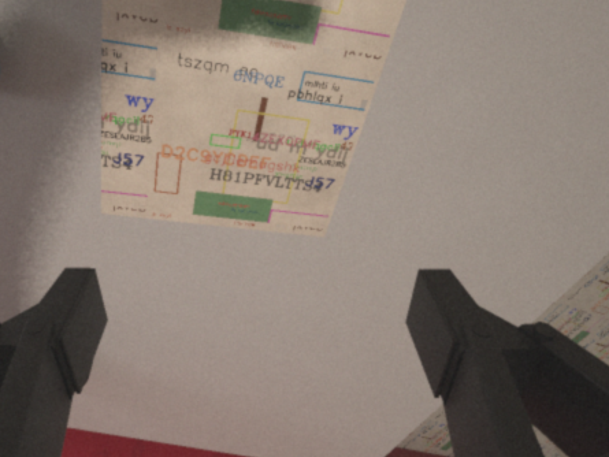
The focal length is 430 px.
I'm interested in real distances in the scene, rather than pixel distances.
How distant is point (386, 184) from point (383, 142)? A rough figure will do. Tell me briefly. Roughly 4 cm in a straight line.
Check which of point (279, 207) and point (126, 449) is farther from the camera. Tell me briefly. Point (126, 449), by depth.
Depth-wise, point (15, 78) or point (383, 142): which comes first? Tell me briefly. Point (15, 78).
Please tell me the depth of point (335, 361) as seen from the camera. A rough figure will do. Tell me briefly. It's roughly 56 cm from the lens.
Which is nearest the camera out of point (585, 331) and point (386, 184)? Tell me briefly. It's point (386, 184).
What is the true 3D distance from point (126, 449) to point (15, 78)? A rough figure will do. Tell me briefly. It comes to 54 cm.
